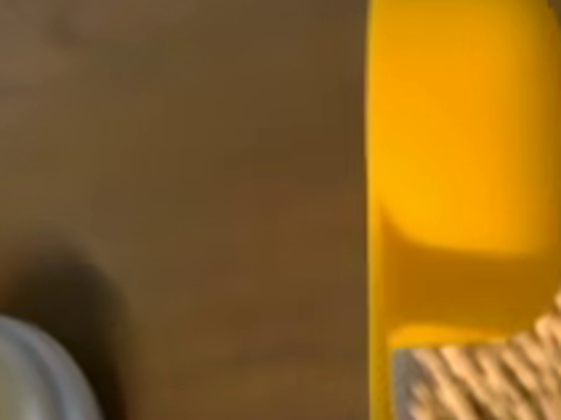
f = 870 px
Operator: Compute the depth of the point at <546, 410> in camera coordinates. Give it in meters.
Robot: 0.200 meters
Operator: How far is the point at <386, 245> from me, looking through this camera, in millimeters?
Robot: 103 millimeters
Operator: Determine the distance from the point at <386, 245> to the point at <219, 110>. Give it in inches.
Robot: 11.0 inches
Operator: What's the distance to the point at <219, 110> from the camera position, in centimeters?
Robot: 37.6 centimeters
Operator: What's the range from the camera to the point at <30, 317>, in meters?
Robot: 0.403 meters
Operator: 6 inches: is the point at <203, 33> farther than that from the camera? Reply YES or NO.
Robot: YES
